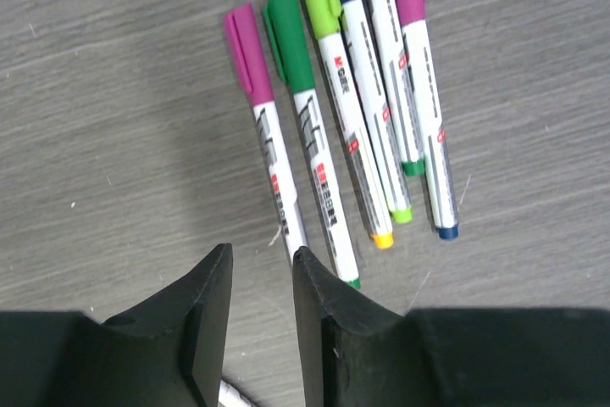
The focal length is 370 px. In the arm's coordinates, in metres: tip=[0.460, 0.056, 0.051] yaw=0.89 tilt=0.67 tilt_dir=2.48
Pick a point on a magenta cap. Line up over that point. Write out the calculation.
Magenta cap: at (241, 25)
Going straight down, the gripper lands at: (261, 230)
Gap right in the picture ~ -0.008 m
Gap up in the picture ~ 0.090 m
Picture right, in the arm's axes = (cos(yaw), sin(yaw)) = (cos(0.89), sin(0.89)) = (0.629, 0.777)
Picture up, in the arm's axes = (-sin(yaw), cos(yaw)) = (-0.777, 0.629)
Move = gap right * picture right + gap up * picture up = -0.008 * (0.629, 0.777) + 0.090 * (-0.777, 0.629) = (-0.075, 0.050) m
Goal = tip + move = (0.460, 0.056) + (-0.075, 0.050) = (0.385, 0.106) m
Length of the move = sqrt((-0.075)**2 + 0.050**2) = 0.090 m
Lined up before the move (within 0.02 m)? 0.090 >= 0.02, so no
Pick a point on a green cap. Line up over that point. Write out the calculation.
Green cap: at (283, 20)
Going straight down, the gripper lands at: (261, 230)
Gap right in the picture ~ 0.010 m
Gap up in the picture ~ 0.093 m
Picture right, in the arm's axes = (cos(yaw), sin(yaw)) = (cos(0.89), sin(0.89)) = (0.629, 0.777)
Picture up, in the arm's axes = (-sin(yaw), cos(yaw)) = (-0.777, 0.629)
Move = gap right * picture right + gap up * picture up = 0.010 * (0.629, 0.777) + 0.093 * (-0.777, 0.629) = (-0.066, 0.066) m
Goal = tip + move = (0.460, 0.056) + (-0.066, 0.066) = (0.394, 0.122) m
Length of the move = sqrt((-0.066)**2 + 0.066**2) = 0.093 m
Lined up before the move (within 0.02 m)? 0.093 >= 0.02, so no
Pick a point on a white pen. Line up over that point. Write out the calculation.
White pen: at (375, 106)
Going straight down, the gripper lands at: (261, 230)
Gap right in the picture ~ 0.050 m
Gap up in the picture ~ 0.059 m
Picture right, in the arm's axes = (cos(yaw), sin(yaw)) = (cos(0.89), sin(0.89)) = (0.629, 0.777)
Picture up, in the arm's axes = (-sin(yaw), cos(yaw)) = (-0.777, 0.629)
Move = gap right * picture right + gap up * picture up = 0.050 * (0.629, 0.777) + 0.059 * (-0.777, 0.629) = (-0.014, 0.076) m
Goal = tip + move = (0.460, 0.056) + (-0.014, 0.076) = (0.446, 0.132) m
Length of the move = sqrt((-0.014)**2 + 0.076**2) = 0.077 m
Lined up before the move (within 0.02 m)? 0.077 >= 0.02, so no
